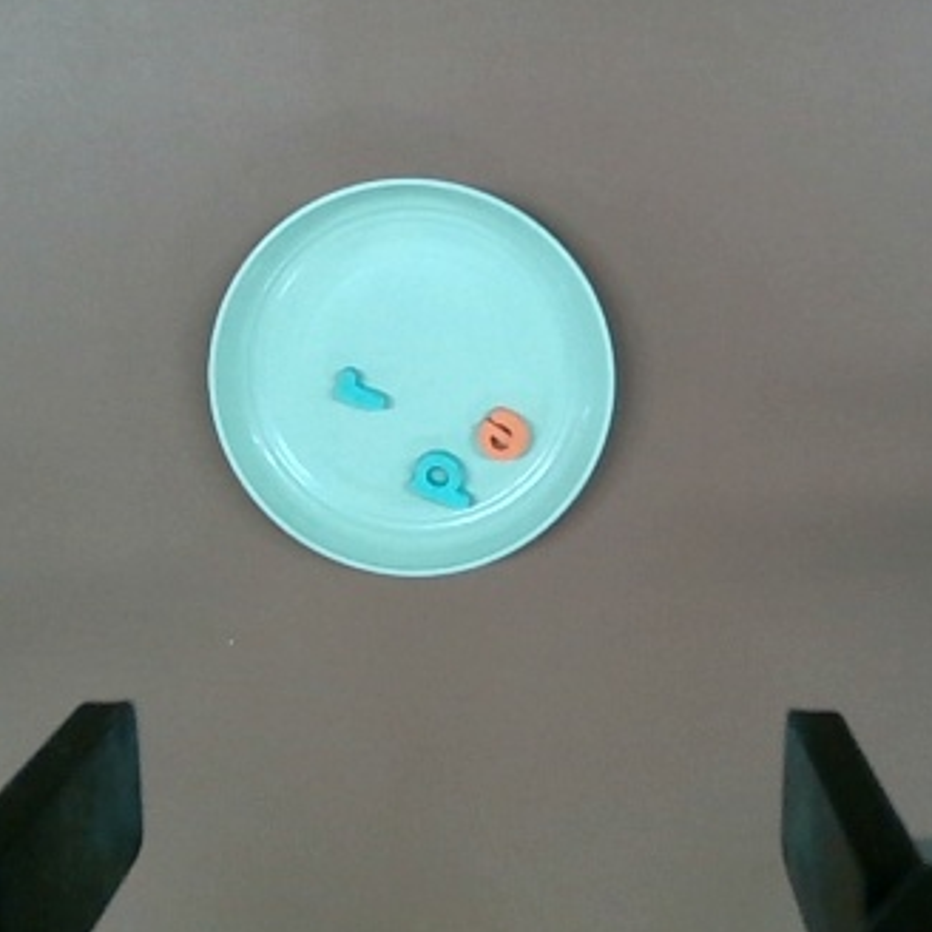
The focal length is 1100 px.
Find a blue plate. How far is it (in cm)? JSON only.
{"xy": [407, 345], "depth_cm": 55.7}
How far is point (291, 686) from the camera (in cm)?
59.3
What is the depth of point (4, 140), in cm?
54.8
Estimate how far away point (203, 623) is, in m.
0.588
